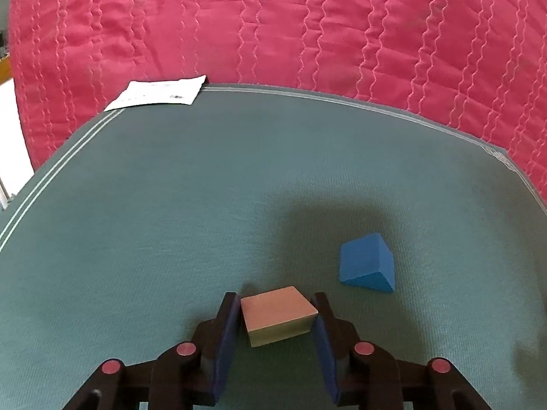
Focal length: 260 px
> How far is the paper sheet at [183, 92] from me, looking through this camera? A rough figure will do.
13 inches
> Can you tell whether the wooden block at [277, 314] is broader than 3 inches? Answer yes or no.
no
